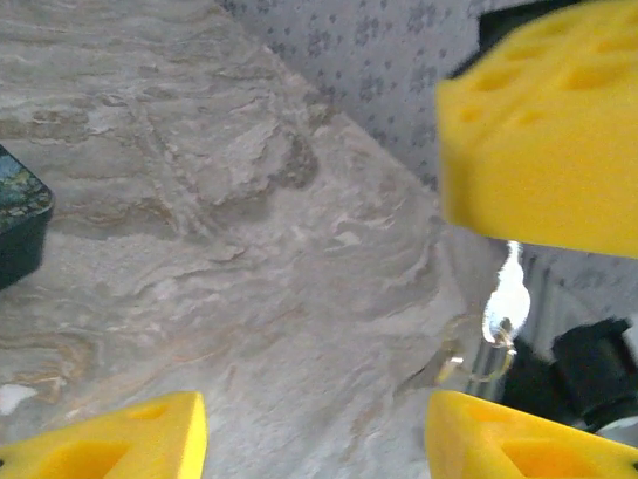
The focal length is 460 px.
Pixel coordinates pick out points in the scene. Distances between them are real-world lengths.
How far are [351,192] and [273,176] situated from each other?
0.115m

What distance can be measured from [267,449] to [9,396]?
0.180 meters

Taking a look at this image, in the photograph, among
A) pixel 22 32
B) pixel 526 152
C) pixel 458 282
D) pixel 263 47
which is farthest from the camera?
pixel 263 47

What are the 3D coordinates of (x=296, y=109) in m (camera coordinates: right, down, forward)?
(-0.032, -0.187, 0.664)

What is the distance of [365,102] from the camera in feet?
2.527

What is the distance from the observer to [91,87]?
48.3 centimetres

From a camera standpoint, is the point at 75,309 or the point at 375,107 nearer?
the point at 75,309

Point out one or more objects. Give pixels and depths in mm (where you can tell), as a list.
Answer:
- worktop (223, 197): 483 mm
- wire ring (489, 364)
- small silvery key (508, 300)

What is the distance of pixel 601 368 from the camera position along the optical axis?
411 millimetres

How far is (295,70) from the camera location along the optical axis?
2.398ft

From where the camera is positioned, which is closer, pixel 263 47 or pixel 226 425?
pixel 226 425

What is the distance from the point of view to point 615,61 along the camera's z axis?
8.2 centimetres

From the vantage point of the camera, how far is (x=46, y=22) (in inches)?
20.00

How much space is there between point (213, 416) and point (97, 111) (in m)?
0.328

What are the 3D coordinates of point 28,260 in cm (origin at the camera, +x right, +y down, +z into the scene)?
(-20.6, 1.5, 31.8)

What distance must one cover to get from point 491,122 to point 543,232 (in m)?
0.022

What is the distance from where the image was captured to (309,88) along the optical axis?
718 mm

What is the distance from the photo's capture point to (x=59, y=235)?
14.34 inches
